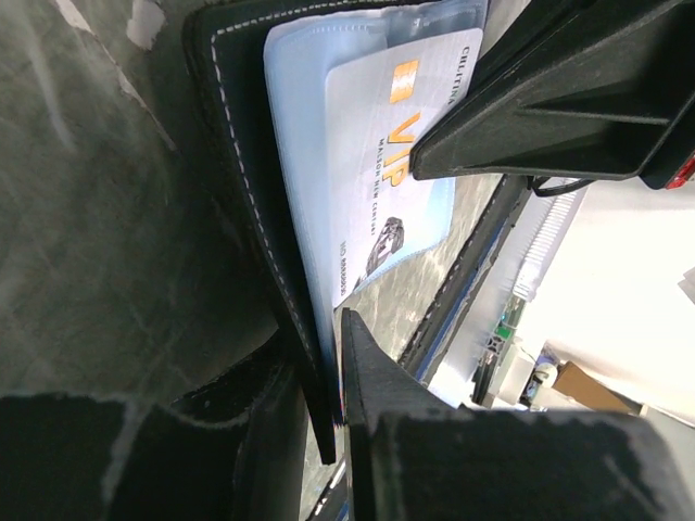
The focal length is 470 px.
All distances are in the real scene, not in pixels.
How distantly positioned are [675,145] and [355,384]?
13.8 centimetres

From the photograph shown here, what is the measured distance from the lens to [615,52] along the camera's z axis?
5.21 inches

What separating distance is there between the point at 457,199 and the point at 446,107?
130 mm

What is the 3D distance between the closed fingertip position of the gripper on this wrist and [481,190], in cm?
20.1

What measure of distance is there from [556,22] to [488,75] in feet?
0.08

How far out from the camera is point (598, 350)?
2092 millimetres

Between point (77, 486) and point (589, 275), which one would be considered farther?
point (589, 275)

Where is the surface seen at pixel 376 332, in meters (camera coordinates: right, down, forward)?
(0.015, 0.037, 0.239)

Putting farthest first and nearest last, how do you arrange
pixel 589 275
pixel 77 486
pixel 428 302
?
pixel 589 275, pixel 428 302, pixel 77 486

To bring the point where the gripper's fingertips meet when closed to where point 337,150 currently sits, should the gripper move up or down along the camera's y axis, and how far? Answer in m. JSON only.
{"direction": "up", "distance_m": 0.046}

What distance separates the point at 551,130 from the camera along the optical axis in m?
0.15

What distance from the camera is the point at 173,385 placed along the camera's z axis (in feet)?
0.38

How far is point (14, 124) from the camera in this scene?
0.206 feet

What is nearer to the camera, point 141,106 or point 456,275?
point 141,106

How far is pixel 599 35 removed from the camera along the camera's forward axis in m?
0.12

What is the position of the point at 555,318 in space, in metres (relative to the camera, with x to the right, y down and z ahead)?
(0.923, 0.258, 2.071)

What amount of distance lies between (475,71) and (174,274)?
0.11 metres

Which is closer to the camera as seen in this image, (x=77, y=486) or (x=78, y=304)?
(x=77, y=486)

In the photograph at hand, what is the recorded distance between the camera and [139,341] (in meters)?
0.10

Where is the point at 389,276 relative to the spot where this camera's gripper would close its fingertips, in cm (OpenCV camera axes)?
(2.6, -1.1, 7.2)

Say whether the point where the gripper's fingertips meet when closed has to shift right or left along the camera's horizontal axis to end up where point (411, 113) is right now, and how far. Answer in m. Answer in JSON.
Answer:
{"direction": "right", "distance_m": 0.025}

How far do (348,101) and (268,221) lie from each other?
1.69 inches

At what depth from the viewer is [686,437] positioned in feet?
7.08

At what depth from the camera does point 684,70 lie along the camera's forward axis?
0.14 meters

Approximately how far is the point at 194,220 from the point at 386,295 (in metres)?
0.14

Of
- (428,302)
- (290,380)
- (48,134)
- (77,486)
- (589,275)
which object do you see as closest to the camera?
(77,486)

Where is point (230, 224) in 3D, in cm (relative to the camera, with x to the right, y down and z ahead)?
(-2.7, -0.8, 10.9)
